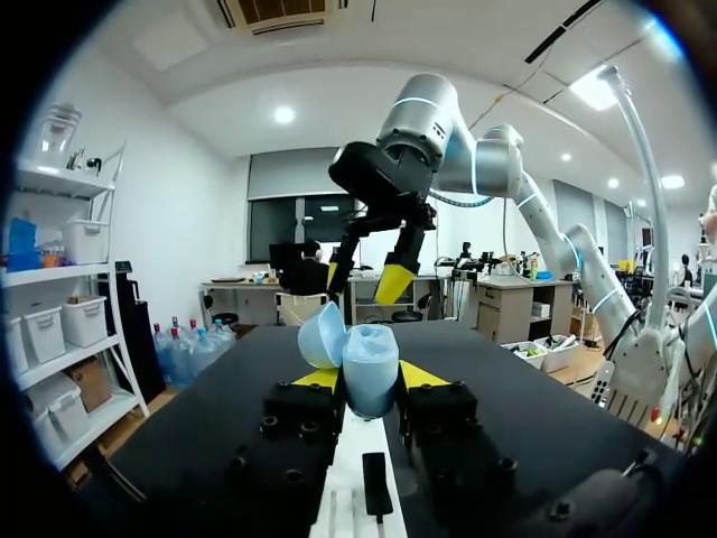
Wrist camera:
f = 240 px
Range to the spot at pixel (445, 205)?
116.4 in.
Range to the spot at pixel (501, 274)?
94.6 in.
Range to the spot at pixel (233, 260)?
113.7 in.
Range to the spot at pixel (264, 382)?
14.4 in.
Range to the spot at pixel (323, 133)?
97.5 in.
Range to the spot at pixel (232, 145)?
93.4 in.
